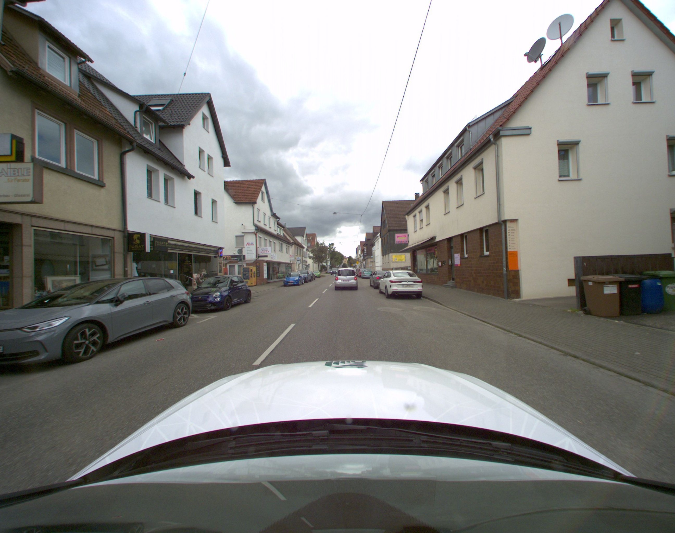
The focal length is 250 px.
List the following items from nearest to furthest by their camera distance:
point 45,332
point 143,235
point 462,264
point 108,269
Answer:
point 45,332, point 108,269, point 143,235, point 462,264

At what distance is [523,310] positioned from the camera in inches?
317

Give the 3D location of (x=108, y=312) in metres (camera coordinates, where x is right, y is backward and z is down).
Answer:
(-4.92, -5.32, 0.98)

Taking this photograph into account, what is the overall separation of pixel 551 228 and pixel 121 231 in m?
17.5

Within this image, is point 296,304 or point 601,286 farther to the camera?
point 296,304

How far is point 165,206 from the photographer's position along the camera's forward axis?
42.2 ft

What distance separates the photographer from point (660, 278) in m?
6.77

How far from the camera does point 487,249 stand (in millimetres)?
12239

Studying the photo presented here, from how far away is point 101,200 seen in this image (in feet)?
31.7

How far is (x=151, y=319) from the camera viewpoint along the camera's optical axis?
6.47 meters

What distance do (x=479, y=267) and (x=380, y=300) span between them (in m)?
5.28

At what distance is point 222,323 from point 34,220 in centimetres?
630

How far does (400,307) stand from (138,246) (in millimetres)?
11180

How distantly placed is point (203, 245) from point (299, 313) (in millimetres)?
10940

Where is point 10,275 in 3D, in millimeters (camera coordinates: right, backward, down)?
(-10404, -7907, 323)

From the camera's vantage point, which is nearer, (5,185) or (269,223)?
(5,185)

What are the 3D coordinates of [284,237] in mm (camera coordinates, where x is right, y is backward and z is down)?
(-9282, -40800, -4452)

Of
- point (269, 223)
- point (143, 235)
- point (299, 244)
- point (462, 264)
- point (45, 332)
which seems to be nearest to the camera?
point (45, 332)

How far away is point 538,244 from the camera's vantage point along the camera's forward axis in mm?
10060

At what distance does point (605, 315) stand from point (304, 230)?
53.6 meters

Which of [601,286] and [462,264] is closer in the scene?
[601,286]

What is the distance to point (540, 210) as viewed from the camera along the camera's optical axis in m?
10.1

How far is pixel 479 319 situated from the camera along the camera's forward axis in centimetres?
751
